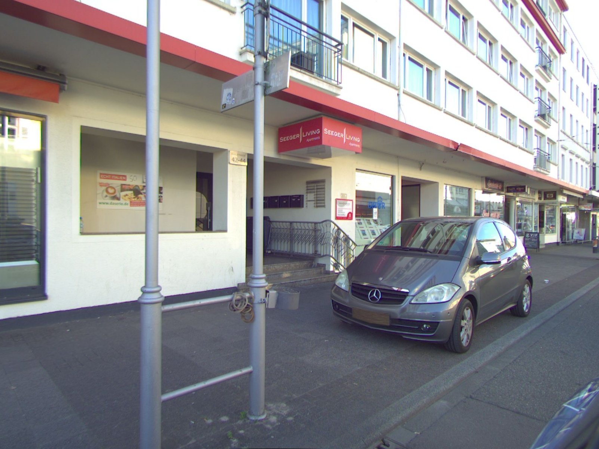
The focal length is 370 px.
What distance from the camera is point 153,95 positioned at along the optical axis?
7.04ft

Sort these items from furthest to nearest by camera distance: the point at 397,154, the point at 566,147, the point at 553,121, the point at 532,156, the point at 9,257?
the point at 566,147 → the point at 553,121 → the point at 532,156 → the point at 397,154 → the point at 9,257

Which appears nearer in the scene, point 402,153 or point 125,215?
point 125,215

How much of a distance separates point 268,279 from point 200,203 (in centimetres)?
255

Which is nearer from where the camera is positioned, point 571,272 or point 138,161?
point 138,161

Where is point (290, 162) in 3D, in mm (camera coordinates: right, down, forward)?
(-219, -1399, 8657)

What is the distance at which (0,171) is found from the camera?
4579mm

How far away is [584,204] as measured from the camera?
27934mm

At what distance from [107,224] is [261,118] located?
18.9 feet

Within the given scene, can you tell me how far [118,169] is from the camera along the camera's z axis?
24.2ft

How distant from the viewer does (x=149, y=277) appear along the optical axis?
5847 millimetres

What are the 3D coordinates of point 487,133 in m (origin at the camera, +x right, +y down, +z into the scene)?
(8.03, -3.74, 16.44)

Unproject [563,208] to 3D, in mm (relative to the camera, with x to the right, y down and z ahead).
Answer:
(21625, -1254, 31963)

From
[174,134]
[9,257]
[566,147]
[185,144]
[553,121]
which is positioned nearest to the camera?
[9,257]

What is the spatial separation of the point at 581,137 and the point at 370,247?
34809 mm

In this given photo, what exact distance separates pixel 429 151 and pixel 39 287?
9919 millimetres

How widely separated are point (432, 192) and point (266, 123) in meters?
11.9

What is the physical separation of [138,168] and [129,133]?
2.05 m

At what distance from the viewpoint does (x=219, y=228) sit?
711 centimetres

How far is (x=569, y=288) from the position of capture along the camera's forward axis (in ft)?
29.1

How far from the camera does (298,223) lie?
9892 millimetres

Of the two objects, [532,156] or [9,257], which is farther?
[532,156]

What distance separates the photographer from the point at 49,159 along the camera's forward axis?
4800mm
